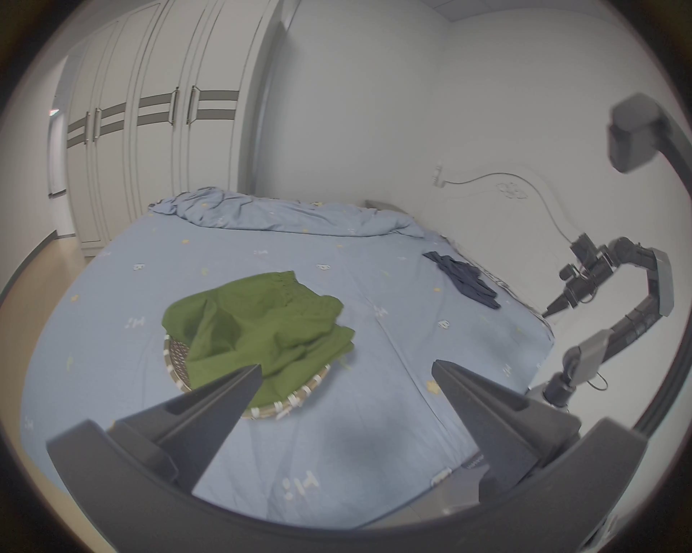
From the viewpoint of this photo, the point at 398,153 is 172.0cm away.
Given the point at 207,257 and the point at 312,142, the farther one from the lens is the point at 312,142.
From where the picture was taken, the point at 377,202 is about 190.7cm away.
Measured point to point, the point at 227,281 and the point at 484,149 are 170.8cm apart.
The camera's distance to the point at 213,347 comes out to 20.0cm.
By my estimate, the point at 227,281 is 45.2cm from the camera.
